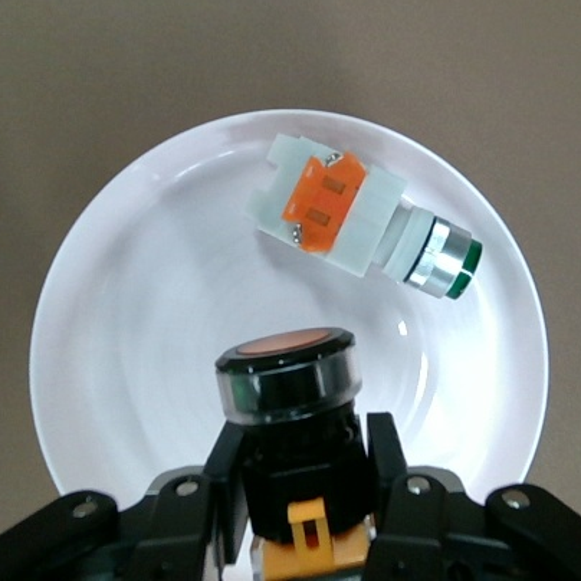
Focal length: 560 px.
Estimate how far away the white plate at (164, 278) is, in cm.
20.1
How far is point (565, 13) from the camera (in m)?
0.219
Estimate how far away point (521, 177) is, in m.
0.218
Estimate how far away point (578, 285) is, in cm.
21.7
